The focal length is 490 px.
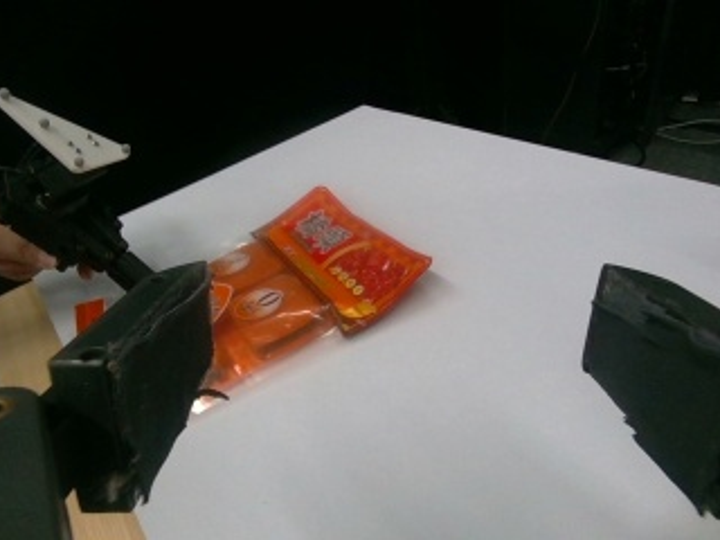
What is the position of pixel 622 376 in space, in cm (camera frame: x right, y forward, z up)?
(4.6, 8.6, -1.9)

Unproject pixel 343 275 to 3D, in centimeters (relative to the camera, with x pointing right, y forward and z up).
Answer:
(-1.4, 39.3, -0.4)

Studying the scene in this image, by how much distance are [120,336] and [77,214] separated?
37.3 centimetres

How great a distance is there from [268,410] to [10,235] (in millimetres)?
257

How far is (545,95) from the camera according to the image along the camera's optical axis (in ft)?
4.911

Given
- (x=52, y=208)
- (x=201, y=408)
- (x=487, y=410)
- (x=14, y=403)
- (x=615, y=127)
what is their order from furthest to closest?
(x=615, y=127) → (x=52, y=208) → (x=201, y=408) → (x=487, y=410) → (x=14, y=403)

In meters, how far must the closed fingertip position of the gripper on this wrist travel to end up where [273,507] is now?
0.197

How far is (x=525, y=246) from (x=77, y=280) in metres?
0.424

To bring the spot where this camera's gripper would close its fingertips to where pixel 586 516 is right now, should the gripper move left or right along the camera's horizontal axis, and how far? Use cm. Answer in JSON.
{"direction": "right", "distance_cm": 10.0}

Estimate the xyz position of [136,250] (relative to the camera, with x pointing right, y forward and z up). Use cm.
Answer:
(-23.2, 50.1, 2.0)

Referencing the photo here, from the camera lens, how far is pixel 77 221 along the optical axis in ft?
1.257

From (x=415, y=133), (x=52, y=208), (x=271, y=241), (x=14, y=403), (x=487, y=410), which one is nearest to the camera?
(x=14, y=403)

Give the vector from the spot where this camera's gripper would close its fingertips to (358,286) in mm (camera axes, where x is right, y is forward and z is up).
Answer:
(-8, 264, -7)

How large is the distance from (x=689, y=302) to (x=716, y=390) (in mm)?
16

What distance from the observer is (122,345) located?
0.065m

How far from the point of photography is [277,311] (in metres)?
0.381

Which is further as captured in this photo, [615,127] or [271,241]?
[615,127]

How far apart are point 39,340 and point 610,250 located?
0.495 m

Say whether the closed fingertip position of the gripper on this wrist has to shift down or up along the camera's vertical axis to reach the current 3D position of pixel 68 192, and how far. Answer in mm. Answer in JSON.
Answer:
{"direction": "up", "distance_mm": 65}

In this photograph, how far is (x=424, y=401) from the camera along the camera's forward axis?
29.7 cm

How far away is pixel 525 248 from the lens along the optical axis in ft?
1.317

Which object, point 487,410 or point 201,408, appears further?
point 201,408

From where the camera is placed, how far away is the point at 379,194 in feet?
1.686

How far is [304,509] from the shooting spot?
0.837ft

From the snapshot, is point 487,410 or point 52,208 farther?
point 52,208

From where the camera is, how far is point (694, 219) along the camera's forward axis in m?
0.394

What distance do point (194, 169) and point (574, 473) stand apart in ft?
3.896
